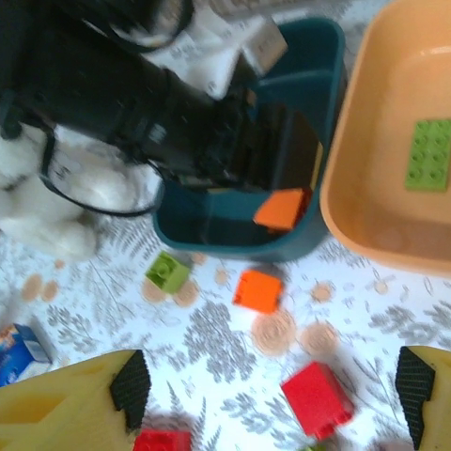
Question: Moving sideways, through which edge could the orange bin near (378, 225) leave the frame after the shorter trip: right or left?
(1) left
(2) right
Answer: 2

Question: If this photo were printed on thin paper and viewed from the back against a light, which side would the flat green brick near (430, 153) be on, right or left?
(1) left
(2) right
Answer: 1

